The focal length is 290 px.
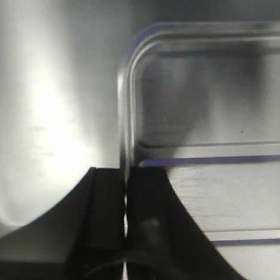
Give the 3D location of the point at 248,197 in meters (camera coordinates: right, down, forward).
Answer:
(0.051, 0.027, 0.144)

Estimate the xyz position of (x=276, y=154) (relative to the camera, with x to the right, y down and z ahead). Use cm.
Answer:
(6.3, 0.7, 14.0)

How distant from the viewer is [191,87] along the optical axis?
128mm

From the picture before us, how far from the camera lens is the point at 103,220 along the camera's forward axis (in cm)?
8.4

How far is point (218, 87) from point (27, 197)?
17.3 centimetres

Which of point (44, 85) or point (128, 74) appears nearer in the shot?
point (128, 74)

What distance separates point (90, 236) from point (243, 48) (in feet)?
0.325

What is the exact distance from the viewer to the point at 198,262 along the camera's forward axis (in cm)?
6.6

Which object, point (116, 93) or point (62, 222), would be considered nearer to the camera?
point (62, 222)

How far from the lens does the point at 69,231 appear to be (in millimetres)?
70

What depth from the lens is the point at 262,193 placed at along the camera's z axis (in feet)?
0.472

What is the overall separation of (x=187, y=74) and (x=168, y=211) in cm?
6.5

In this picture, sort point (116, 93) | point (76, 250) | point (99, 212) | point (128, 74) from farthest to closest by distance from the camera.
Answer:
point (116, 93), point (128, 74), point (99, 212), point (76, 250)

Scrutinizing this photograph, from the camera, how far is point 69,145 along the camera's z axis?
0.221m

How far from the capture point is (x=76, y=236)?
68 mm

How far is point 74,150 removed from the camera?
22.2 cm

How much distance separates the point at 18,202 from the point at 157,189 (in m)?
0.170

